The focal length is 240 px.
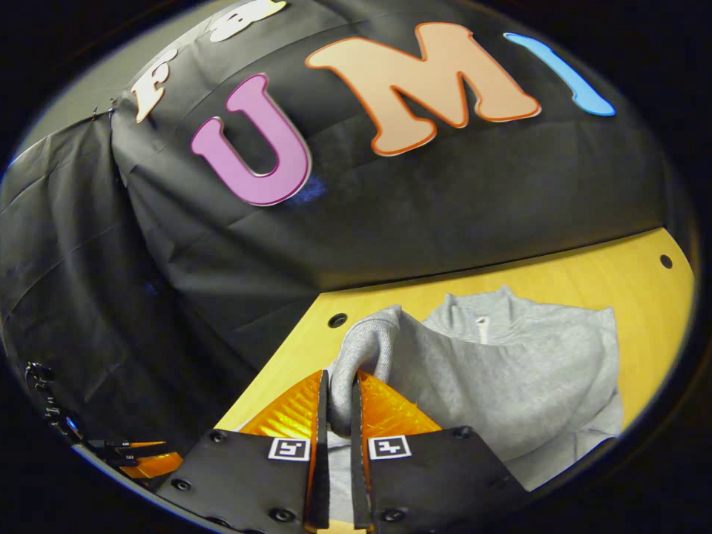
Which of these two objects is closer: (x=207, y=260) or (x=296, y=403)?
(x=296, y=403)

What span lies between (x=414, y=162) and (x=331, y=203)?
0.200 metres

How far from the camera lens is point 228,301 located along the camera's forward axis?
2.212 feet

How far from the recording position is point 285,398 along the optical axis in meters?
0.093

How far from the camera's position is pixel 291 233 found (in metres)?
0.555

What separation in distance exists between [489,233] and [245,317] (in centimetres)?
73.5

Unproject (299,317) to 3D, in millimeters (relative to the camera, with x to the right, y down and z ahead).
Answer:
(-170, 174, 688)

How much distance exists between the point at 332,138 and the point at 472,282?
1.448 ft

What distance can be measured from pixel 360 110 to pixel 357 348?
434mm

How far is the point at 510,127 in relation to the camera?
28.8cm

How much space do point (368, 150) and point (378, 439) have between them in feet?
1.514

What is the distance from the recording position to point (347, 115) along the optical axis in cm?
35.6

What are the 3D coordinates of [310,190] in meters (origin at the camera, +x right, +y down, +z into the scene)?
(-0.095, -0.185, 0.478)

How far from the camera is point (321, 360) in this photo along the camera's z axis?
45.4 cm

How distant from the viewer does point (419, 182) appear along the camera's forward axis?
1.364 feet

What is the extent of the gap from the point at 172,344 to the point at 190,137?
0.754 metres

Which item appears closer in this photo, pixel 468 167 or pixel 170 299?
pixel 468 167

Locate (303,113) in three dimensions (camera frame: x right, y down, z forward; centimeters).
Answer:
(-9.5, -34.1, 36.5)

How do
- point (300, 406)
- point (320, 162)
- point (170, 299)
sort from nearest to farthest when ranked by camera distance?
point (300, 406)
point (320, 162)
point (170, 299)

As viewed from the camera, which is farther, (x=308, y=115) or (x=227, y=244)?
(x=227, y=244)

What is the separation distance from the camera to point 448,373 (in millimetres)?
172

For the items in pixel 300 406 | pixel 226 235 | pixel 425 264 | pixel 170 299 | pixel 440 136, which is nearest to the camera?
pixel 300 406

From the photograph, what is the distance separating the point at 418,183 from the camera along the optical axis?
0.417 m
